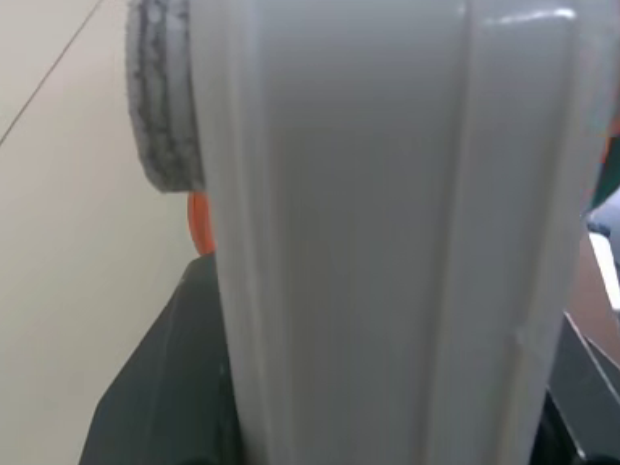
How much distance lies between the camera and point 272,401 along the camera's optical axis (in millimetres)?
57

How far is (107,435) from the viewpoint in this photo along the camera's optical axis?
0.192 feet

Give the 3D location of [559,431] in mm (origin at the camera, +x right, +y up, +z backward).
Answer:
(23, -18, -60)

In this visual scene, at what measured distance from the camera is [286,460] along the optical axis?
59 mm

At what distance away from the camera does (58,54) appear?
50.2 centimetres

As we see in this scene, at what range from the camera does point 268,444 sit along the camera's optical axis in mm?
59

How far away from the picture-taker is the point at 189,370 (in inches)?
2.46

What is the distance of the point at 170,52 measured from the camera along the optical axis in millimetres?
58

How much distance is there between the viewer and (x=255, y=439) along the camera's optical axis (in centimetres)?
5.9

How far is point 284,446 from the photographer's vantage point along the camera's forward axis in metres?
0.06
